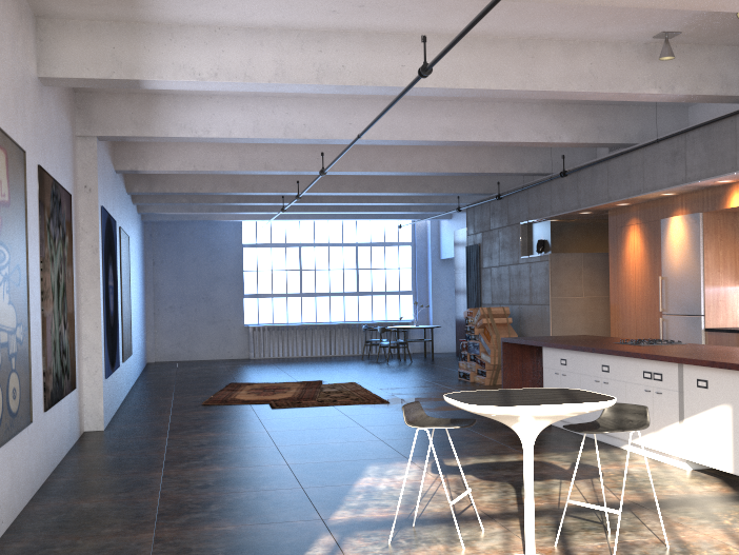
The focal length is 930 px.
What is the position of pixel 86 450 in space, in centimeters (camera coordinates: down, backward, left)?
(177, -958, 290)

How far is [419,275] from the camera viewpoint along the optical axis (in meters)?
25.2

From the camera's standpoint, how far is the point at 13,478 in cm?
652

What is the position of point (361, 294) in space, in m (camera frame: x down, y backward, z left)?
(0.46, -25.04, 0.21)

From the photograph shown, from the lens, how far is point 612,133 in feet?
40.4

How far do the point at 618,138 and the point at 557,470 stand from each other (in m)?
5.92

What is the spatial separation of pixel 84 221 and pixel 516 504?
6710 millimetres

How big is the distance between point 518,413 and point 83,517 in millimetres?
3520

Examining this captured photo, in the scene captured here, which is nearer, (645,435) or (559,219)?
(645,435)

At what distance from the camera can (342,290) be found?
81.9 ft

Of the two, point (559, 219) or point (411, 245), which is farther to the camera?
point (411, 245)

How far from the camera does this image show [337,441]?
31.9 feet

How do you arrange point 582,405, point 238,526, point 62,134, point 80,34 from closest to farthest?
1. point 582,405
2. point 238,526
3. point 80,34
4. point 62,134

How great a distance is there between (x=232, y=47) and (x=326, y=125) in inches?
125

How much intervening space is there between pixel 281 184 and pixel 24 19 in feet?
31.7

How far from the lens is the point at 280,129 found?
37.6 ft

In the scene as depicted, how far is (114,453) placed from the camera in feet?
30.6

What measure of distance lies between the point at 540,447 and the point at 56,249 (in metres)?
5.06

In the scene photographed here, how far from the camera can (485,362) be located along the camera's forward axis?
15501mm

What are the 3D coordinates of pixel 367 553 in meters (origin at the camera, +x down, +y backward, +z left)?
(1.61, -5.41, 0.01)

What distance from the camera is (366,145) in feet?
47.9

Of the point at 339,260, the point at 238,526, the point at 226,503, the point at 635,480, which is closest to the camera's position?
the point at 238,526

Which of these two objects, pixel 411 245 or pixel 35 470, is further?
pixel 411 245
